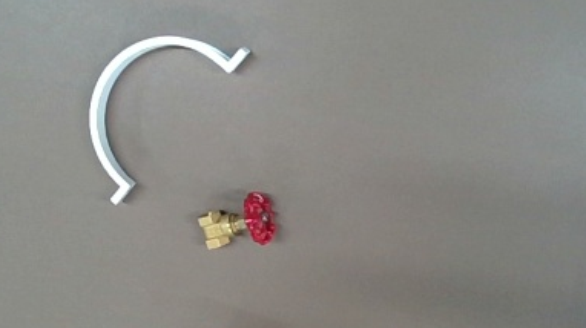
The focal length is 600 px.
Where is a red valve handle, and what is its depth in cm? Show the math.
Location: (260, 215)
Endpoints: (254, 191), (264, 244)
Apparent span = √((264 - 254)² + (244 - 191)²) = 54 px
Real span ≈ 5.2 cm
Depth = focal length × real span / apparent span = 600 × 5.2 / 54 = 57.8 cm
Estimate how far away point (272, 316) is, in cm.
63.6
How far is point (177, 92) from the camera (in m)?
0.588
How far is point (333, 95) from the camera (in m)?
0.581
